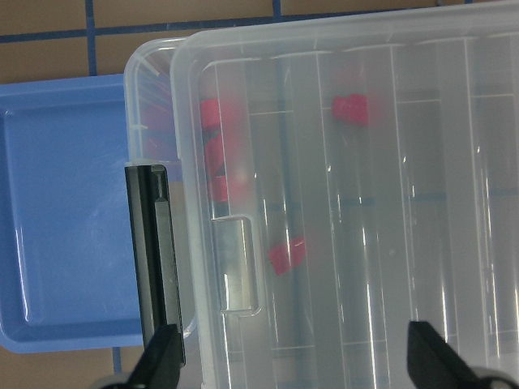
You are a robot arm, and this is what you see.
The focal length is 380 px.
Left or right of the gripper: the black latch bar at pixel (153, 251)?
left
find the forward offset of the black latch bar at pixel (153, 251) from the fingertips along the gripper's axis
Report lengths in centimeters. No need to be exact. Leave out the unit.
14
